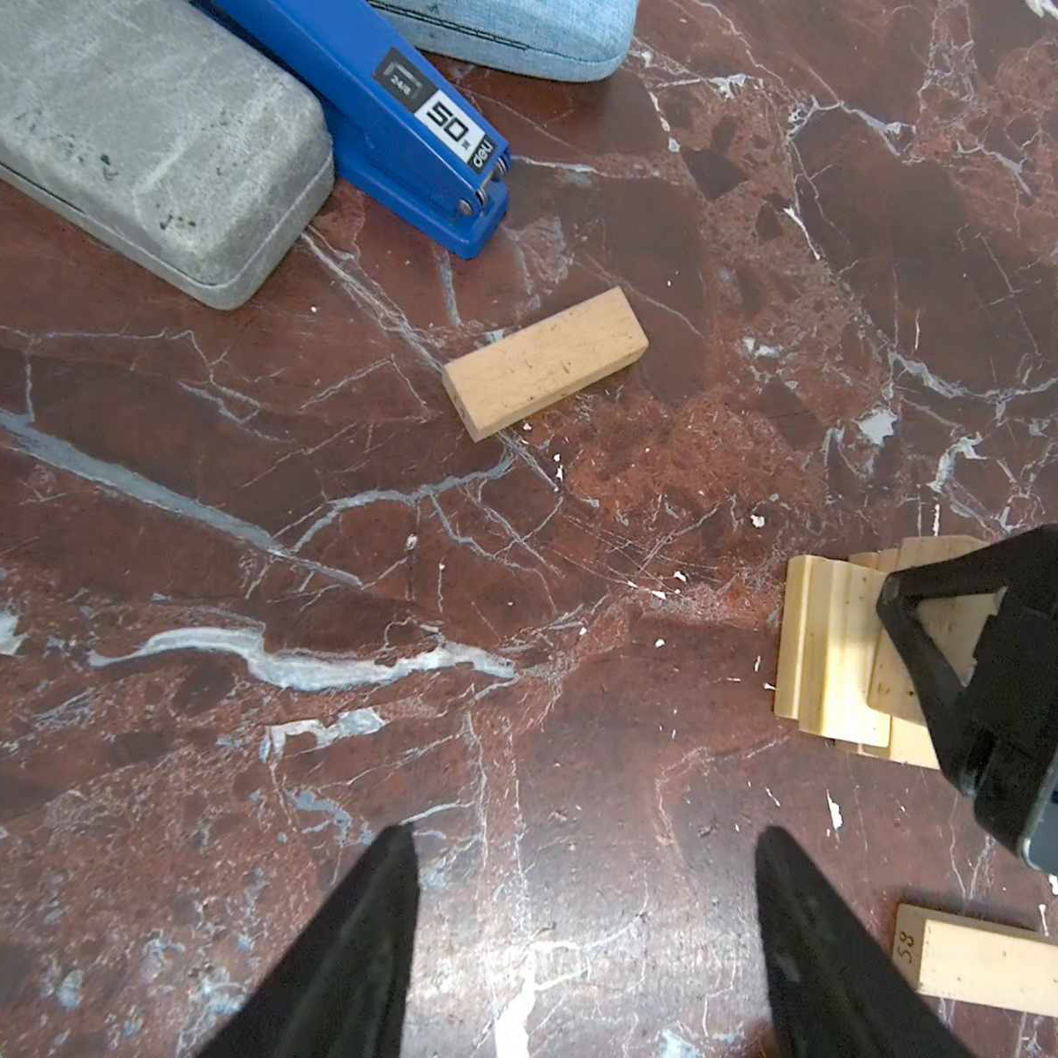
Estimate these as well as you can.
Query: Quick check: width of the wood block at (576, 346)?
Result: 27 millimetres
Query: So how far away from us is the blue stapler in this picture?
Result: 194 millimetres
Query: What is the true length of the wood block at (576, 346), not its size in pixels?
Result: 77 millimetres
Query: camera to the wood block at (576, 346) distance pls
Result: 222 millimetres
